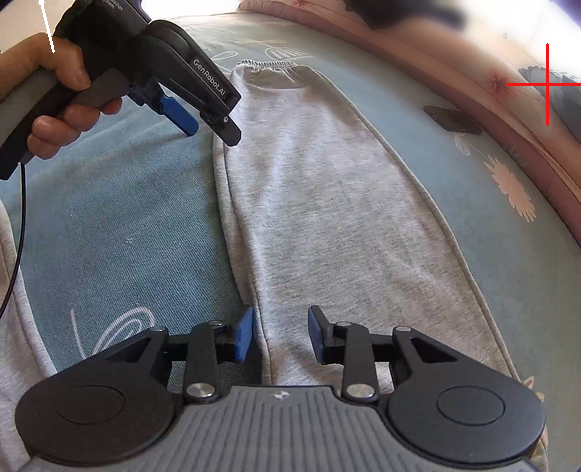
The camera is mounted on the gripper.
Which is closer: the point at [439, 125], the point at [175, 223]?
the point at [175, 223]
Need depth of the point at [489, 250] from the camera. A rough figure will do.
25 cm
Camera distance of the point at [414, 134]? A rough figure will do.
34 cm
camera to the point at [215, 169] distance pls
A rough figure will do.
23 cm
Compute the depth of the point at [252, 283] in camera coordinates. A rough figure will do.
18 cm
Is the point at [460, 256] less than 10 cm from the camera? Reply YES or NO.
NO
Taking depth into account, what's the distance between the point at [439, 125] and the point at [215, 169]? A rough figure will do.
41 cm
